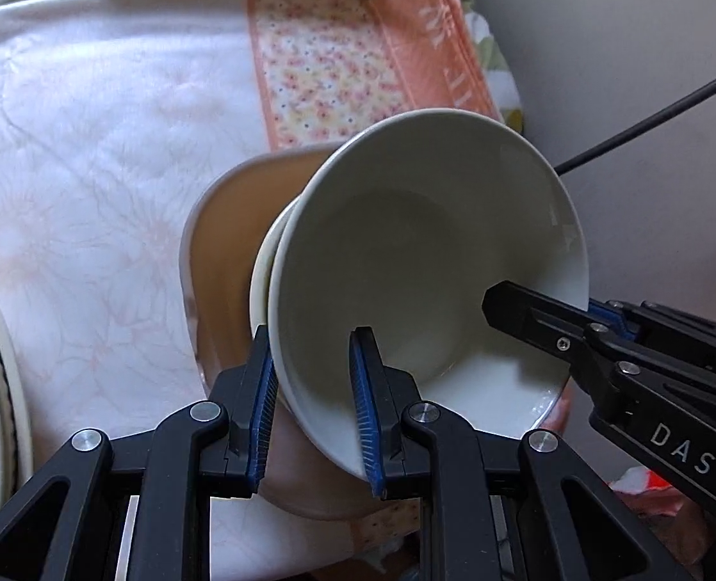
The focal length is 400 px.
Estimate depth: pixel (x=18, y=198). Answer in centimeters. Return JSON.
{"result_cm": 14.6}
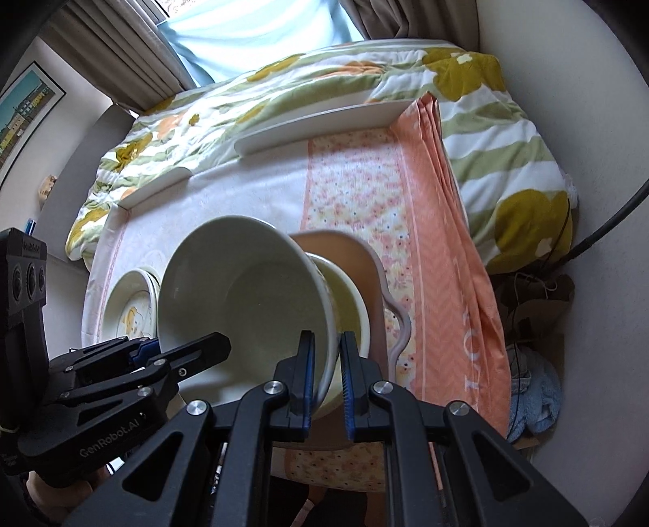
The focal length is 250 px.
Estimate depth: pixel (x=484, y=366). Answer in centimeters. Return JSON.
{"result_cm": 14.0}
